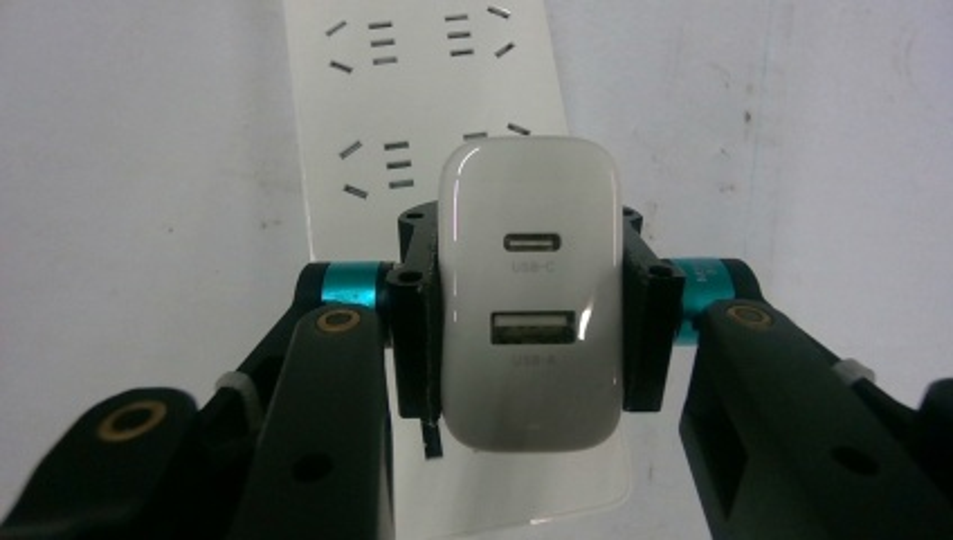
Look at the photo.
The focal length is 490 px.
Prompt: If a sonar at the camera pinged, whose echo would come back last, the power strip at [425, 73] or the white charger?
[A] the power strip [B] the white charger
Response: [A]

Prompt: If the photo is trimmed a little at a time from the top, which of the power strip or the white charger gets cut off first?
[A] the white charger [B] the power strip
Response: [B]

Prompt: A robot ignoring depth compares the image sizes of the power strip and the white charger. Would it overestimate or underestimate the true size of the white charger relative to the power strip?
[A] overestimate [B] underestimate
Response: [A]

